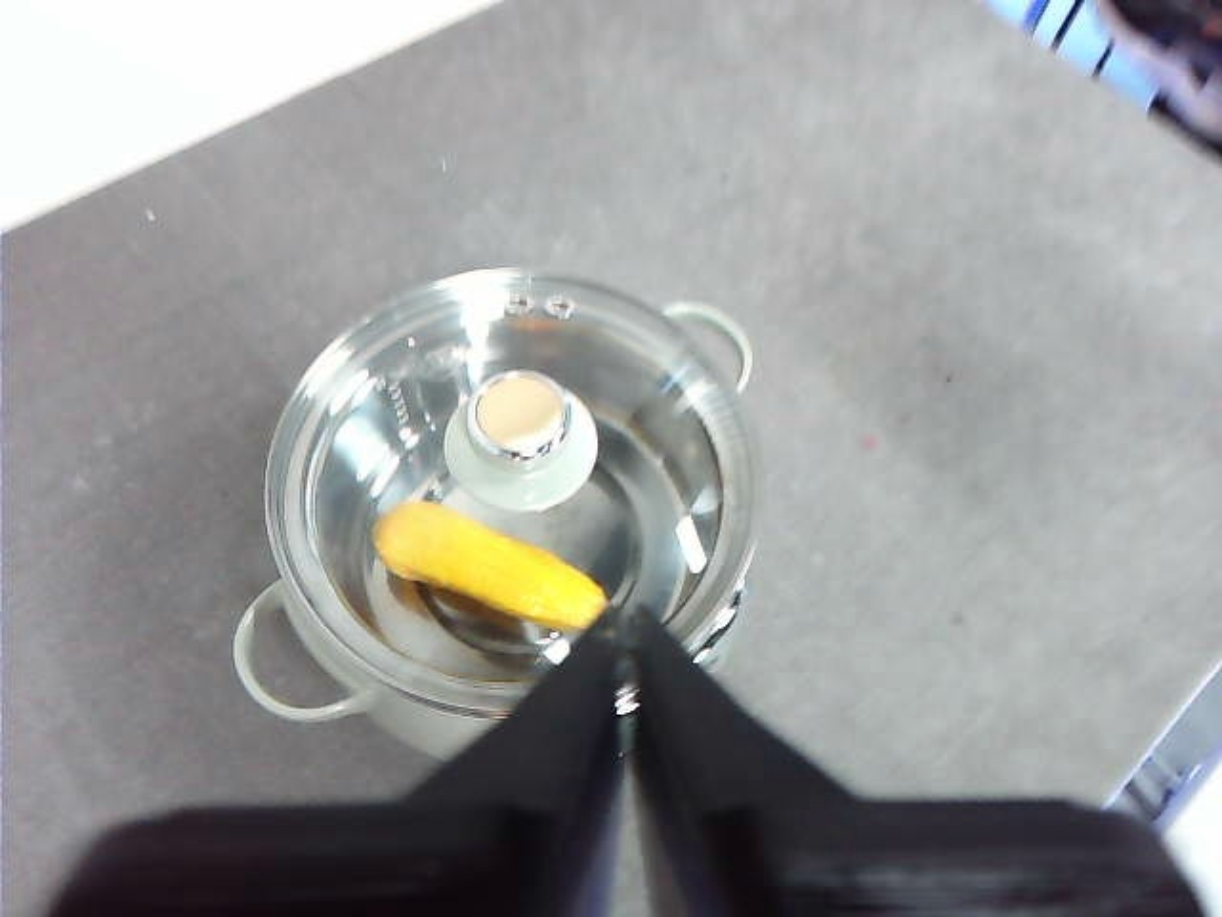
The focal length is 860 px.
After turning this image 90 degrees to the left, is the corn in the top or bottom half? Answer in JSON.

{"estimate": "bottom"}

A scanner reads this picture one horizontal line at a time, beginning with the top line. Which of the pot handle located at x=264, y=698 or the corn does it reach first? Answer in JSON.

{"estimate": "the corn"}

After turning the picture upside down, would the pot handle end up nearer the bottom edge than the corn? Answer in JSON.

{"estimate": "no"}

